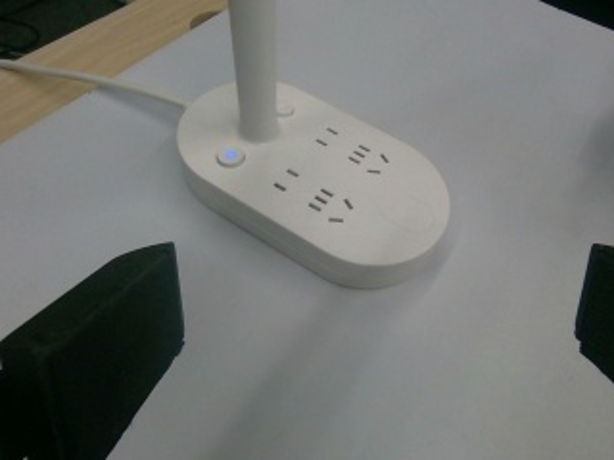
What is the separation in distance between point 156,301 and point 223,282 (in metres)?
0.16

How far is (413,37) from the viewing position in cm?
37.9

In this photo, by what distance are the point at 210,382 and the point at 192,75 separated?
236mm

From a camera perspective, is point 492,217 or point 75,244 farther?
point 492,217

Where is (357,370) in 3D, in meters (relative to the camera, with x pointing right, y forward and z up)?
(0.027, 0.218, -0.074)

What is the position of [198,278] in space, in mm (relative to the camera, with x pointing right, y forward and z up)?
(-61, 242, -28)

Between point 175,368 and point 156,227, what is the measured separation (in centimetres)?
8.8

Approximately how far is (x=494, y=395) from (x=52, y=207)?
0.908 feet

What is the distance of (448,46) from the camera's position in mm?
376

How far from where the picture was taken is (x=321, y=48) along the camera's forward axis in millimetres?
361

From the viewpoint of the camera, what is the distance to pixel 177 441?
19.8cm

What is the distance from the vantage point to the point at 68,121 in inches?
11.89

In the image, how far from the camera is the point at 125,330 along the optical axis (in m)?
0.07

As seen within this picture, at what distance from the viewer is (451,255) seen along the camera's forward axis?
0.844 ft

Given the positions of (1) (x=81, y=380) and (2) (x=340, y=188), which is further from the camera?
(2) (x=340, y=188)

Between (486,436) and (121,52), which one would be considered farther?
(121,52)

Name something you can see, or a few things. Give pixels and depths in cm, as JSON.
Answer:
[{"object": "stem", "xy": [254, 68], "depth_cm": 21.6}]

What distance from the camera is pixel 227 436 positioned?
200 mm
